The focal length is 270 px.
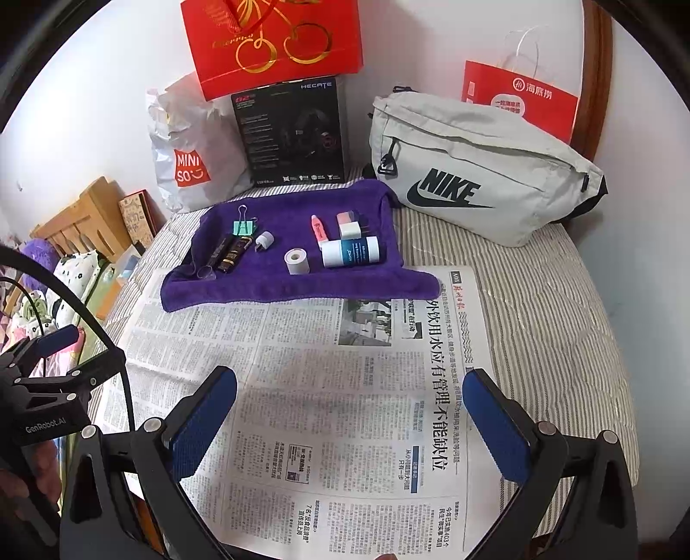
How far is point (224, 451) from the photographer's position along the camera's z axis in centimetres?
22.1

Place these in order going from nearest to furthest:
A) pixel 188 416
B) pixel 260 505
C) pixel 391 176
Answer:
pixel 188 416, pixel 260 505, pixel 391 176

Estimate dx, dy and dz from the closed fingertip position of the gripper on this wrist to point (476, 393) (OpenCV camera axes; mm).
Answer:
(50, 4, -35)

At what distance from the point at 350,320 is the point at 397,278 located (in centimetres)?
7.6

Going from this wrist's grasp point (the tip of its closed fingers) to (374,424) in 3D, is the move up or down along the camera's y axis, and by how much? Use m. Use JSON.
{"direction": "down", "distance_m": 0.092}

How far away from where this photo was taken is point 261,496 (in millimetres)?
193

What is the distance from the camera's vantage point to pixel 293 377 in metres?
0.28

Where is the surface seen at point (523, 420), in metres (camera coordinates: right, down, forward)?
(0.056, 0.041, 0.065)

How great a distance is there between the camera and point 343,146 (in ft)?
1.54

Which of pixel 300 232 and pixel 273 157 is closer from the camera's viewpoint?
pixel 300 232

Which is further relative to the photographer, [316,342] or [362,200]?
[362,200]

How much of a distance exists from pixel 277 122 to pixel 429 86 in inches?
12.51

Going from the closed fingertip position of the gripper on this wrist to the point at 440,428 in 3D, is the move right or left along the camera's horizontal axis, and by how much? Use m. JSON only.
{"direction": "right", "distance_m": 0.088}

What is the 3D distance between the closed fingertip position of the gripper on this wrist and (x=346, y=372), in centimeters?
15.6

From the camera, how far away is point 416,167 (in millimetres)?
378

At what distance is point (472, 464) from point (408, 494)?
69mm

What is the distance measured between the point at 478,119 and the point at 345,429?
46.3 centimetres

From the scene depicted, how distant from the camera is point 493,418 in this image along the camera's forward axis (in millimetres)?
77

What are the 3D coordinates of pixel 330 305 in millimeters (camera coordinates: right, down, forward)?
(-26, 16, 336)

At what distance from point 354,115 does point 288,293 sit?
41.5cm

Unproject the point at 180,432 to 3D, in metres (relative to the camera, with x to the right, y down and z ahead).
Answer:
(-0.052, 0.043, 0.061)

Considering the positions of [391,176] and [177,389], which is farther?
[391,176]

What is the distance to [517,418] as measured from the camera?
67 millimetres

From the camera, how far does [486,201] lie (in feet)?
1.13

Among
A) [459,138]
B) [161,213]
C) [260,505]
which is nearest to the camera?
[260,505]

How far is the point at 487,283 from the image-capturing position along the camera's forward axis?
339 mm

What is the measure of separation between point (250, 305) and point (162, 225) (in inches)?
29.97
